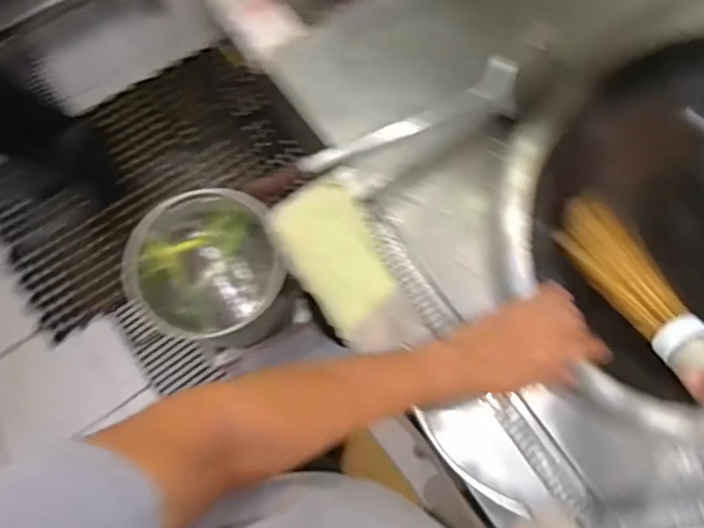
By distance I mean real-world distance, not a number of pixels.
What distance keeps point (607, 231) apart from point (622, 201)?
113 mm

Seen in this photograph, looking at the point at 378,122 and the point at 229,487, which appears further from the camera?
the point at 378,122

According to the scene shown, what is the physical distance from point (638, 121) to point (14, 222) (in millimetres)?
1805

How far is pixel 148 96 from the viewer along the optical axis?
1.88 metres

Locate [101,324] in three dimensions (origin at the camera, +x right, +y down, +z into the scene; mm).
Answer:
(-747, 180, 1738)

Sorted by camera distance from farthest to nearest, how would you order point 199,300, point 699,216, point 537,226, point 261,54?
point 199,300 > point 261,54 > point 537,226 > point 699,216

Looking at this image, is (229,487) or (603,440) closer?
(229,487)

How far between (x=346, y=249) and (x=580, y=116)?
373 millimetres

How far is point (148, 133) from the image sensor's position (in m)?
1.85

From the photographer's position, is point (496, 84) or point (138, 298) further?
point (138, 298)

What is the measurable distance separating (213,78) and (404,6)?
43.08 inches

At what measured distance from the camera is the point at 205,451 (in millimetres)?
394

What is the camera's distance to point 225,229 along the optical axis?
110.3 cm

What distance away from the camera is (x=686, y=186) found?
66.2 centimetres

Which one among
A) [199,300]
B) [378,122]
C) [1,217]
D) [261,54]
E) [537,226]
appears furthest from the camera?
[1,217]

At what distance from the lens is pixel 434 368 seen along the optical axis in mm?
513

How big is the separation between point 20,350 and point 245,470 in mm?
1536

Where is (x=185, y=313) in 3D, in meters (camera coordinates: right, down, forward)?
(-0.298, 0.088, 1.035)

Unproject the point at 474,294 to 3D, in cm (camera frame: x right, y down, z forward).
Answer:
(21.6, 5.3, 98.9)

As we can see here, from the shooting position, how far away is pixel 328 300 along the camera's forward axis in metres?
0.85

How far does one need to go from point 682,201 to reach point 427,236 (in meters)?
0.44

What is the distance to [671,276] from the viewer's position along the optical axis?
667 mm

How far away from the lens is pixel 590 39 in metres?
0.91
